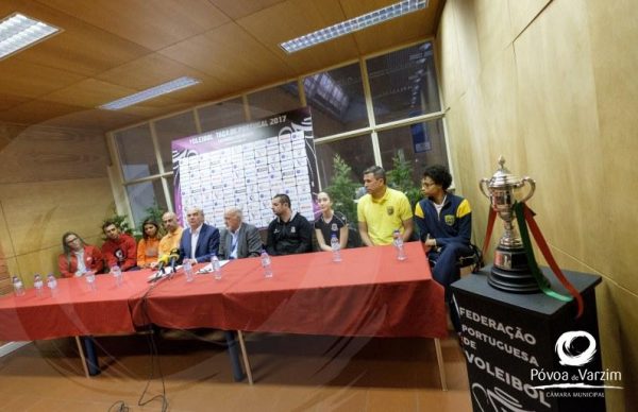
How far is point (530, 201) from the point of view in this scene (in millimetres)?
1440

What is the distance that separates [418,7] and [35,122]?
4.73 m

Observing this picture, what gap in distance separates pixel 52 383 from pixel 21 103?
2885 mm

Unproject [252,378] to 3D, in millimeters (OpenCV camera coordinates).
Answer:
(-445, 1158, 1970)

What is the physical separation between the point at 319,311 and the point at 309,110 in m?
2.80

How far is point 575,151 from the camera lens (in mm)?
1008

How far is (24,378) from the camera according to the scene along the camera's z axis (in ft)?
8.45

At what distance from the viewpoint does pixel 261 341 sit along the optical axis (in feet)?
8.04

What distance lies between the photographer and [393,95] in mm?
3760

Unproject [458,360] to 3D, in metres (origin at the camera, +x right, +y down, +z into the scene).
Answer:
(0.85, 0.95, 1.80)

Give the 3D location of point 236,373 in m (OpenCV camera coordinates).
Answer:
(-0.56, 1.13, 1.98)

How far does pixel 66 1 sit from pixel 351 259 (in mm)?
2445

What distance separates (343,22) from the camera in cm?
282

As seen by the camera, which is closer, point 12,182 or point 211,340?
point 211,340

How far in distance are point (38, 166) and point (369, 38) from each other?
4288 mm

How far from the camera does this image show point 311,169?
3785 mm

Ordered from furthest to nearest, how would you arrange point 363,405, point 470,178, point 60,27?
1. point 470,178
2. point 60,27
3. point 363,405

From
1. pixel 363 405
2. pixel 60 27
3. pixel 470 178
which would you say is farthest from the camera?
pixel 470 178

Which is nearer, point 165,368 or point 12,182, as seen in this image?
point 165,368

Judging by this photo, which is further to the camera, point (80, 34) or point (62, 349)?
point (62, 349)

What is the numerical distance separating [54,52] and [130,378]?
2670 mm

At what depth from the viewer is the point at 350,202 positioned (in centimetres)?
354

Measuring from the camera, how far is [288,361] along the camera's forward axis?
2.10 m
